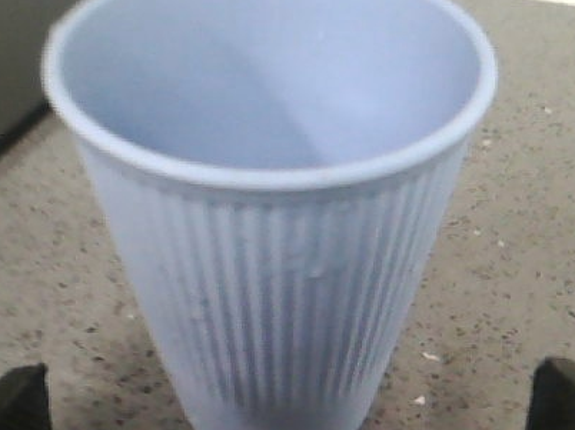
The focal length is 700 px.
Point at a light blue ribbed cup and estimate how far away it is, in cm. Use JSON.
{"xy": [272, 115], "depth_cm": 17.7}
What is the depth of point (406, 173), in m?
0.107
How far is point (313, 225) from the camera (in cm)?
11.0
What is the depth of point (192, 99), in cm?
16.7
